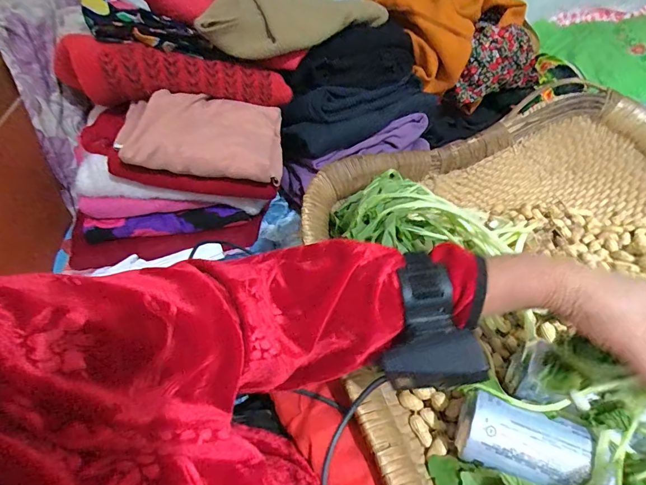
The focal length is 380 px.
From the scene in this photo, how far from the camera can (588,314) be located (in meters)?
0.261

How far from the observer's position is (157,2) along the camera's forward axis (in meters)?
0.691

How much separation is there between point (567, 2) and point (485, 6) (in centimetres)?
74.9

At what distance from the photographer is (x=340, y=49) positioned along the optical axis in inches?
25.64

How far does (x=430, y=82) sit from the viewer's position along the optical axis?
724 millimetres

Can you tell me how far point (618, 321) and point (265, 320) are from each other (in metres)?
0.236

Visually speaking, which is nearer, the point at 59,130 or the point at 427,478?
the point at 427,478

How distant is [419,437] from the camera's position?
36.3cm

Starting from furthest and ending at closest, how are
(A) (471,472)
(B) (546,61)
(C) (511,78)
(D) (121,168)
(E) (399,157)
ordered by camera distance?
(B) (546,61) → (C) (511,78) → (D) (121,168) → (E) (399,157) → (A) (471,472)

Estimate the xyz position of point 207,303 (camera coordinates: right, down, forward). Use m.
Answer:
(-0.071, 0.038, 0.235)

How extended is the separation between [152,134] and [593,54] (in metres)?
1.171

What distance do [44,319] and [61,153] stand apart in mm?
666

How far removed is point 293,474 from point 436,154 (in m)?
0.411

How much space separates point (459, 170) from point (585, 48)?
2.845 feet

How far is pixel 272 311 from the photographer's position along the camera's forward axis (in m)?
0.273

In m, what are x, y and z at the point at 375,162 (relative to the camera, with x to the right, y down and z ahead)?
(0.065, -0.098, 0.471)

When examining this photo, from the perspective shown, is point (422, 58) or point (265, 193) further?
point (422, 58)

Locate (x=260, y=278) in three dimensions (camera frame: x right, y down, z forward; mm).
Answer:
(-44, 26, 271)

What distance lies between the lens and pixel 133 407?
190mm

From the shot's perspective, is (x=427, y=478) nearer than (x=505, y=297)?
No

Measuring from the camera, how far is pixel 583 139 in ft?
1.913

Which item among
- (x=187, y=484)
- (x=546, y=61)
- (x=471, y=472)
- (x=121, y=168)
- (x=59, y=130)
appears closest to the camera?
(x=187, y=484)

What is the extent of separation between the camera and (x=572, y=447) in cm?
30.0
